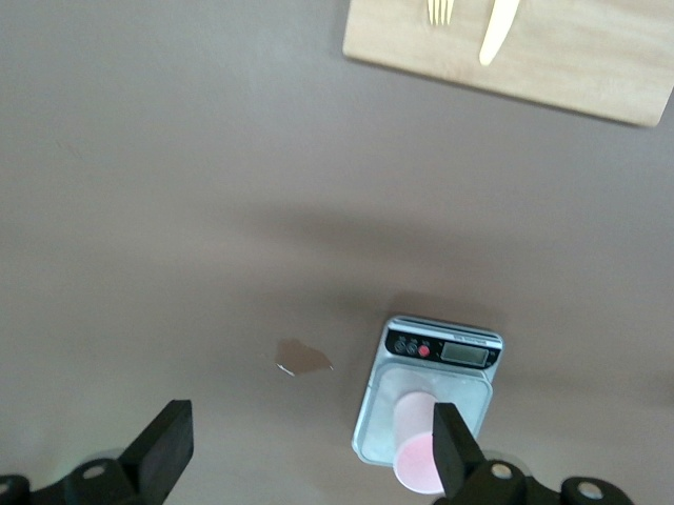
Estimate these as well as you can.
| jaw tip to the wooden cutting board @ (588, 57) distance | 42.5 centimetres. |
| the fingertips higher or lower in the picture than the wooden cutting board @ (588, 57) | Lower. |
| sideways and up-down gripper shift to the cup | 8.6 centimetres right / 17.5 centimetres down. |
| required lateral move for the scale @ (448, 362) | Right. |
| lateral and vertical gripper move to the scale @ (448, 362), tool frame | 13.7 centimetres right / 9.0 centimetres down. |
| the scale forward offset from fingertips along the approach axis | 31.1 centimetres. |
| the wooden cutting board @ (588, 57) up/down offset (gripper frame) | 23.5 centimetres up. |
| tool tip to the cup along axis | 23.5 centimetres. |
